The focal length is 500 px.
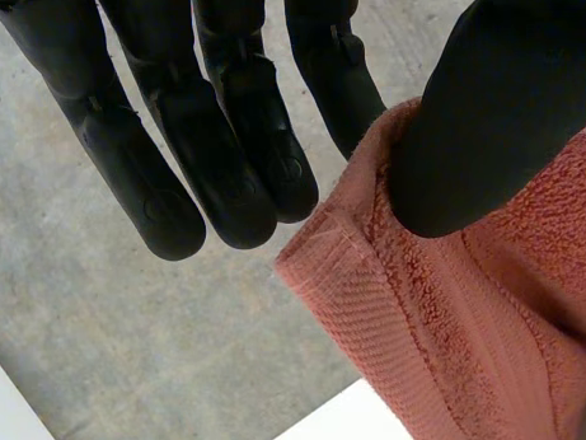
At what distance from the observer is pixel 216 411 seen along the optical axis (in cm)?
54.6

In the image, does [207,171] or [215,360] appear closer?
[207,171]

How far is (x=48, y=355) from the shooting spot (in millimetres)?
517

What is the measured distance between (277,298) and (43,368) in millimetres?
257

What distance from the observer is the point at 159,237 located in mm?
120

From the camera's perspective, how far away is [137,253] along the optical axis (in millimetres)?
531

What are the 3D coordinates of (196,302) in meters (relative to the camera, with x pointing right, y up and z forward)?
(-0.105, -0.090, 0.542)

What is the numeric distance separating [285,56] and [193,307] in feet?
0.934

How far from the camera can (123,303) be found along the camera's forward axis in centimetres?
53.0

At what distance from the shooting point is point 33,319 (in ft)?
1.686

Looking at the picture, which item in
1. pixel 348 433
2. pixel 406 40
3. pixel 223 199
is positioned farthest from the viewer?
pixel 406 40

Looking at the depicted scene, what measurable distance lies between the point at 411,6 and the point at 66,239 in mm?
458

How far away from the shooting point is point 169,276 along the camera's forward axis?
1.761ft

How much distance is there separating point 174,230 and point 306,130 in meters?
0.439

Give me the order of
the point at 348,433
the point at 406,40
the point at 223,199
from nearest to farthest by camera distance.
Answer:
the point at 223,199 < the point at 348,433 < the point at 406,40

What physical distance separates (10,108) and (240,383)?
1.219 ft

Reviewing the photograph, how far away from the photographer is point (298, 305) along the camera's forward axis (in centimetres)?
56.1

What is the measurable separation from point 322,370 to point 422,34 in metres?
0.404

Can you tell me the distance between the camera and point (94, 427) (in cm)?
52.4

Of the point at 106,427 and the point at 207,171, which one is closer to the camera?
the point at 207,171

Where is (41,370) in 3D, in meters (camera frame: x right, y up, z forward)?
(-0.264, -0.158, 0.515)

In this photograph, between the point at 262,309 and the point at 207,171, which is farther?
the point at 262,309

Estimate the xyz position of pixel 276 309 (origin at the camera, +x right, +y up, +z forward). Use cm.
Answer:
(-1.9, -10.1, 55.7)
